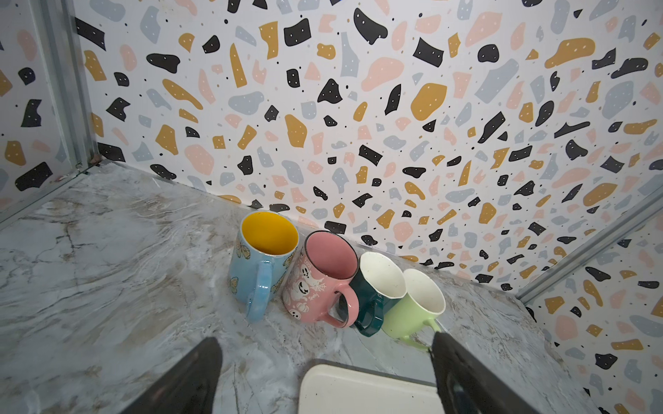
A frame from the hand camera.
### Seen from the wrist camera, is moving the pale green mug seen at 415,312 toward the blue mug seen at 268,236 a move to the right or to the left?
Left.

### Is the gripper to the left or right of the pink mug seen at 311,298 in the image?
Right.

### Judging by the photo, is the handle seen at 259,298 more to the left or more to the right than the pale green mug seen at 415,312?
Left.

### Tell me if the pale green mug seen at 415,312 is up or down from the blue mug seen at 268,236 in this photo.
Down.

